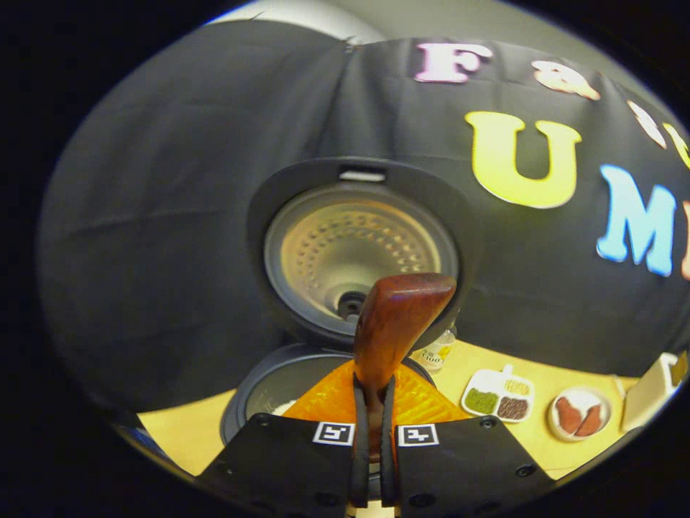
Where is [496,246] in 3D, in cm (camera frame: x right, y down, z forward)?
(40.8, -4.1, 53.1)

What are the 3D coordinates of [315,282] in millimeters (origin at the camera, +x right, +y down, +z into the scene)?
(-31, 28, 241)

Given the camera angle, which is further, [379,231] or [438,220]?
[379,231]

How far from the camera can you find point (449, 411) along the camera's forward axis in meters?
0.071

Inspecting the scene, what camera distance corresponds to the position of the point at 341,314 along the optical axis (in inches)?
9.70

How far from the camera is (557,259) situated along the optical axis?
42.0cm

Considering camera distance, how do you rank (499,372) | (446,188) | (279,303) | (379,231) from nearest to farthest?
(446,188) → (379,231) → (279,303) → (499,372)

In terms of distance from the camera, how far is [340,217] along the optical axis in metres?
0.193

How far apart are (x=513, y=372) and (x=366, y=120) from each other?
101.8 cm

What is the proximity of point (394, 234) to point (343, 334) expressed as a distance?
0.466 feet

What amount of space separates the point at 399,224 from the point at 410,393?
14.1cm

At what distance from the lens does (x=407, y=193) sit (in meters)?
0.161

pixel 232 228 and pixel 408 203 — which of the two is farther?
pixel 232 228

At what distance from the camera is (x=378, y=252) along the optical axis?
210 mm

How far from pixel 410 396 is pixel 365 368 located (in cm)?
2.8

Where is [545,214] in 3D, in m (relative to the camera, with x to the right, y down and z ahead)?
(0.522, -0.142, 0.427)

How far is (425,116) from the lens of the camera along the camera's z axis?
22.80 inches

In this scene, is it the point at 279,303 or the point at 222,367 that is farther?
the point at 222,367

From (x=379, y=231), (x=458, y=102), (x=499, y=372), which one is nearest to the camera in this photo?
(x=379, y=231)

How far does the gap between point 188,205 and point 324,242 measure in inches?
28.32

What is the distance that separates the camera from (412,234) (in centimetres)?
18.6

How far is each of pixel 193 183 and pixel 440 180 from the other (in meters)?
0.823

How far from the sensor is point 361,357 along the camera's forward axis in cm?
9.5
